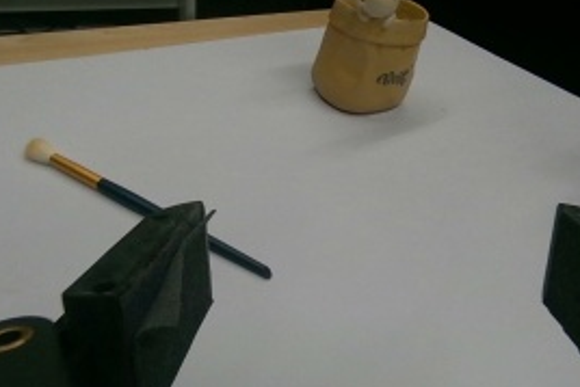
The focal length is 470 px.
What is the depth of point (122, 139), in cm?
30.0
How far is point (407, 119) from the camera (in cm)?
39.9
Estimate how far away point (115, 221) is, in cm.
24.5
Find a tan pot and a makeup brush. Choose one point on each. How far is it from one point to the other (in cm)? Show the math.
Tan pot: at (366, 52), depth ≈ 35.2 cm
Makeup brush: at (42, 152), depth ≈ 26.5 cm
Offset across the image ≈ 20.9 cm
Depth offset = 35.2 − 26.5 = 8.7 cm
Total distance = √(offset across the image² + depth offset²) = √(20.9² + 8.7²) = 22.6 cm
